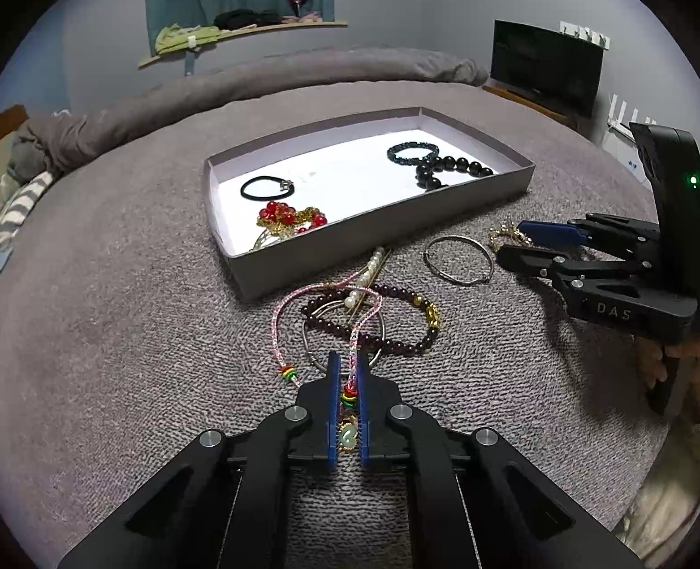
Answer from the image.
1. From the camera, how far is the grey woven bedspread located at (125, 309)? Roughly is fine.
6 in
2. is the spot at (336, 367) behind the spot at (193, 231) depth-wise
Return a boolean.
False
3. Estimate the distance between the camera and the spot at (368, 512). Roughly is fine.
3 in
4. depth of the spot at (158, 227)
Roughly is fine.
9 in
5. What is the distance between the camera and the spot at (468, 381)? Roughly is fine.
5 in
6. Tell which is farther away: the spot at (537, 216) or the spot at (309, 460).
The spot at (537, 216)
